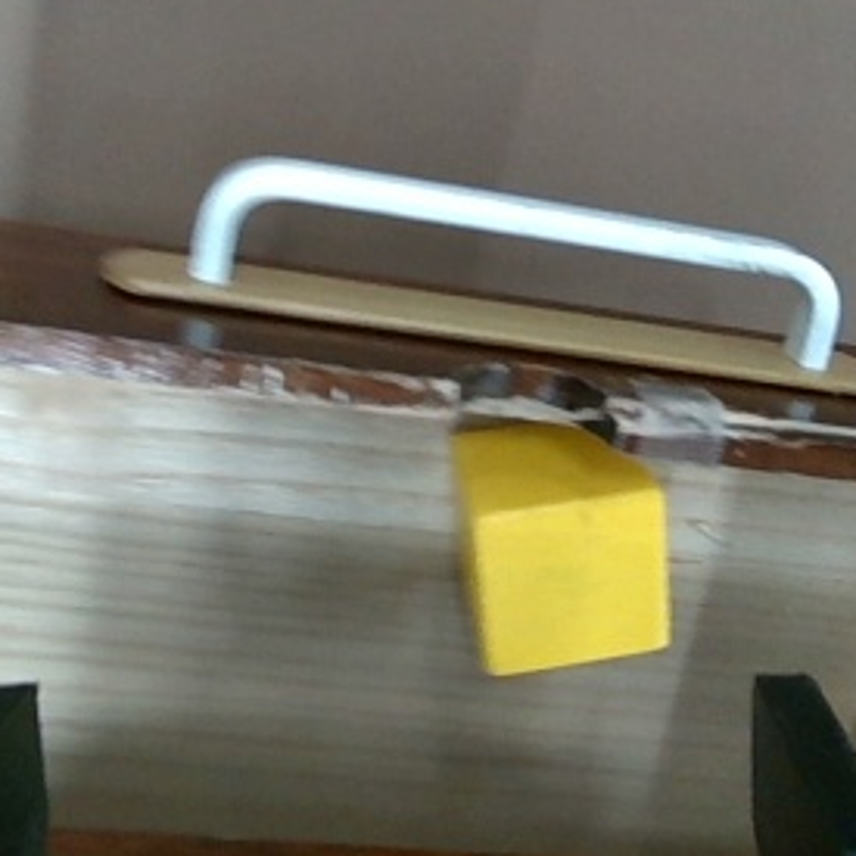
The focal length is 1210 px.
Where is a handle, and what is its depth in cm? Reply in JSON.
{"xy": [256, 182], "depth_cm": 28.4}
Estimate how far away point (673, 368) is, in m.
0.305
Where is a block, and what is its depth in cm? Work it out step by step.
Pixel: (558, 508)
Endpoints: (462, 553), (663, 537)
Size in the image = √((663 − 462)² + (553 − 537)²) = 202 px
Actual size ≈ 5.1 cm
Depth = focal length × actual size / size in the image = 1210 × 5.1 / 202 = 30.5 cm
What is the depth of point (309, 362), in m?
0.262
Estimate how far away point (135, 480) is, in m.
0.335
